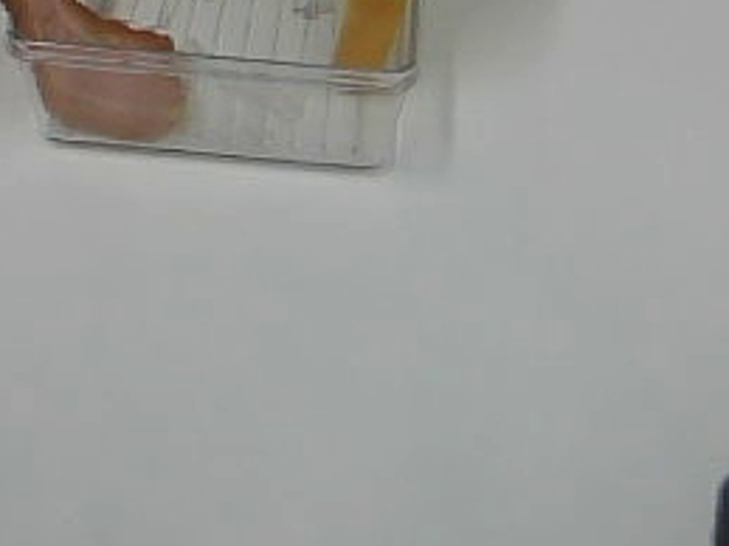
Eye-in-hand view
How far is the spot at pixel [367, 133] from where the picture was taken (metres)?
0.464 metres
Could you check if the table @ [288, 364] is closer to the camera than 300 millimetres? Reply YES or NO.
NO
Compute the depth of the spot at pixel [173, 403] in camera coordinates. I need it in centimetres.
41.4 centimetres
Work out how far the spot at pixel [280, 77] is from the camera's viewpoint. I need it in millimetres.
439 millimetres
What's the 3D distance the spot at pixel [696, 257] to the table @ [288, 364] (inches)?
5.5 inches
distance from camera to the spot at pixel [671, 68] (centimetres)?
51.8 centimetres
